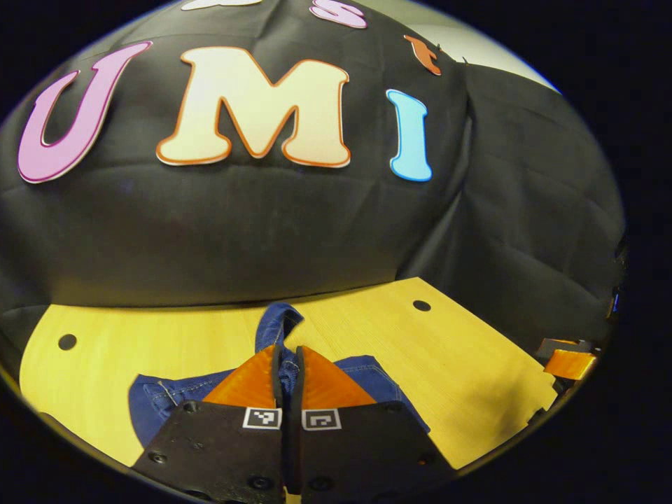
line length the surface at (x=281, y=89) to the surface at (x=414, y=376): 630 mm.
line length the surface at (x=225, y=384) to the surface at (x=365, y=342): 378 mm.
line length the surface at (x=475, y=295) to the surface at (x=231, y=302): 784 mm.
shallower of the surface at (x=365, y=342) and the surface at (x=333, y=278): The surface at (x=365, y=342).
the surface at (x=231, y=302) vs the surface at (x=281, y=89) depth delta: 139 mm.
